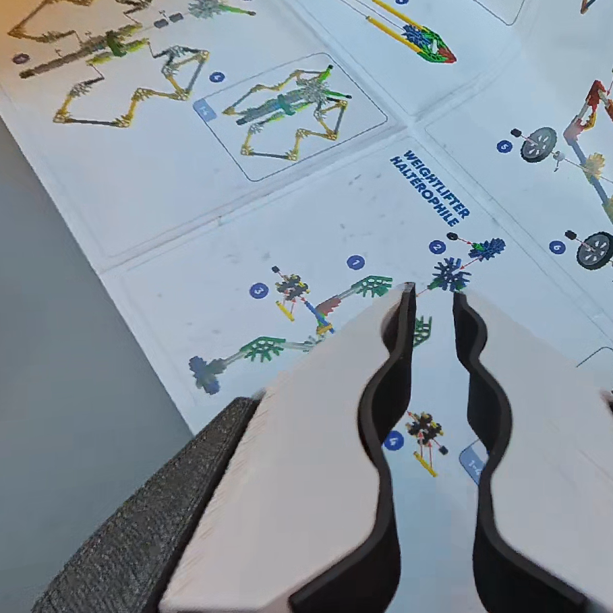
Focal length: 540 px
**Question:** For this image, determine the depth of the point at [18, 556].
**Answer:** 7.1in

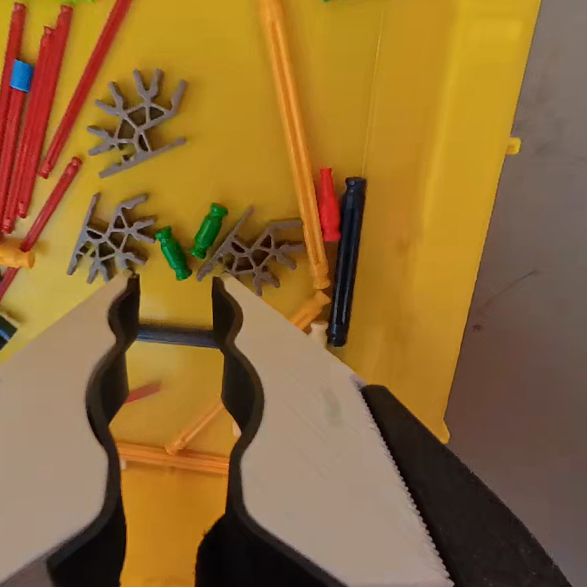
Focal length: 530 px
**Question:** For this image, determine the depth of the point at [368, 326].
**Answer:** 6.5in

